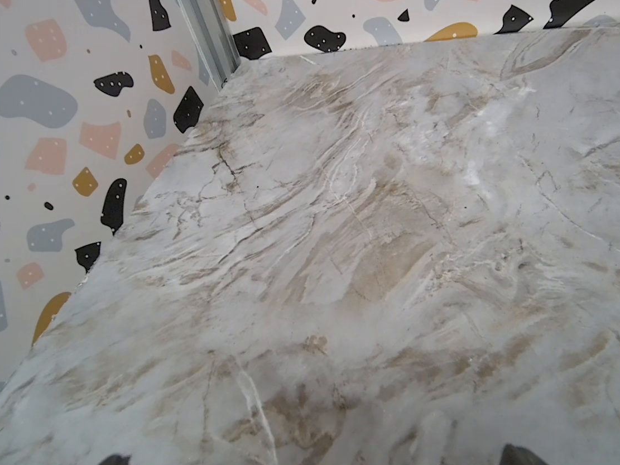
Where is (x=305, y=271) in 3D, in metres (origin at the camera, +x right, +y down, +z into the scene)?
(-0.002, 0.023, 0.226)

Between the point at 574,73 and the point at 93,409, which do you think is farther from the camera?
the point at 574,73

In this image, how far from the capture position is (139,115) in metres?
0.38

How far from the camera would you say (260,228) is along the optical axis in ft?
0.85

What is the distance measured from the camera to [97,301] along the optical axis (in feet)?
0.82

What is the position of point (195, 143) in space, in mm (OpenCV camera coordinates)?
(-106, -75, 356)

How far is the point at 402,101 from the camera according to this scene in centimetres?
32.5

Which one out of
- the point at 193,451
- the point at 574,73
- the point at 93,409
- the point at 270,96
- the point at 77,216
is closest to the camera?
the point at 193,451

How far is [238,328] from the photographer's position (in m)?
0.21

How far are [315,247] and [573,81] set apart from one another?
23.6 cm

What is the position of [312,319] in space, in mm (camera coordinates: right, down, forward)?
(2, 45, 203)

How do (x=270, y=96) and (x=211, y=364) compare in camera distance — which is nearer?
(x=211, y=364)

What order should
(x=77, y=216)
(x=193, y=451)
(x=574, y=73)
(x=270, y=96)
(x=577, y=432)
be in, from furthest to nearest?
1. (x=270, y=96)
2. (x=77, y=216)
3. (x=574, y=73)
4. (x=193, y=451)
5. (x=577, y=432)

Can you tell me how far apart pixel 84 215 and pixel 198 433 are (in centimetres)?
23.1

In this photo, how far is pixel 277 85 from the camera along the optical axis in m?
0.40

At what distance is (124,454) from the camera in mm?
177

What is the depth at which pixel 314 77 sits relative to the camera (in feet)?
1.29

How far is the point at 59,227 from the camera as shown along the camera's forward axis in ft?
1.01

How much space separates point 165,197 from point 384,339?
0.21m

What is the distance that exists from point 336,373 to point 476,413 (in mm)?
64

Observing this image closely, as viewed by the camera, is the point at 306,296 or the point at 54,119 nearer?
the point at 306,296

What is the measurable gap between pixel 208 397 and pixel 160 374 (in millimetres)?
34

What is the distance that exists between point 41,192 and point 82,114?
7.2 centimetres
